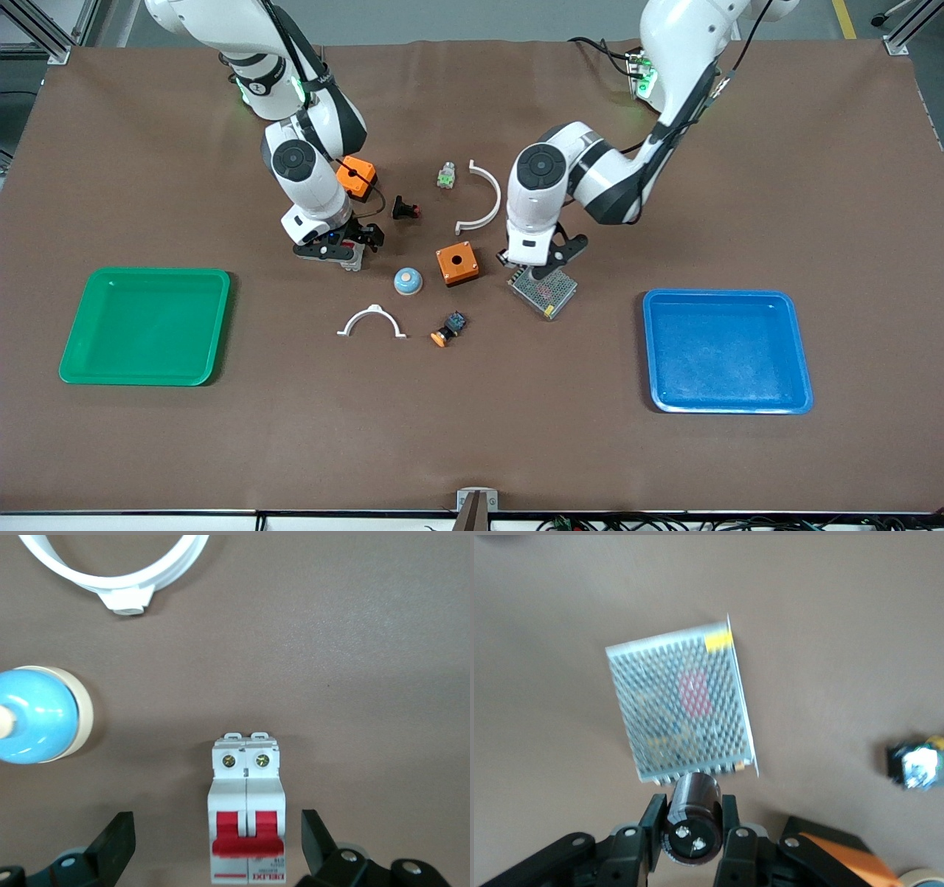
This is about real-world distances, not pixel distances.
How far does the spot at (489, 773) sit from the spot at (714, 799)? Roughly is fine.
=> 25 cm
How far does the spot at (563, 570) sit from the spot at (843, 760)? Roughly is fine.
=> 30 cm
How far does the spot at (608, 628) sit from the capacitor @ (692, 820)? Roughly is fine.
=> 19 cm
